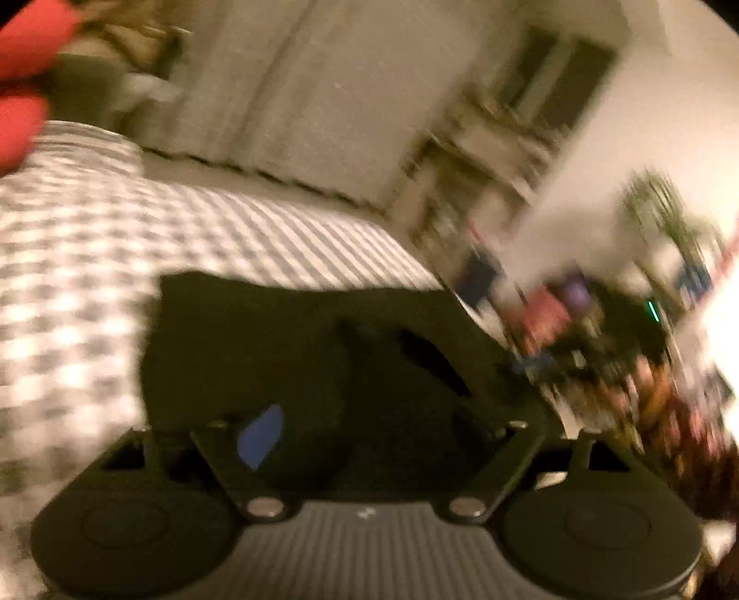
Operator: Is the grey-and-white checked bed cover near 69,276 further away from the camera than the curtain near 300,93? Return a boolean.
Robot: False
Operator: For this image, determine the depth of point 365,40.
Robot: Roughly 140.5 cm.
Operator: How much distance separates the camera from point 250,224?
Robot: Roughly 35.8 cm.
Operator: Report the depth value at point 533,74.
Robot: Roughly 177.8 cm.
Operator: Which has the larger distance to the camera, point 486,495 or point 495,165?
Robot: Point 495,165.
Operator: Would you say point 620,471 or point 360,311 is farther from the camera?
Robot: Point 360,311.
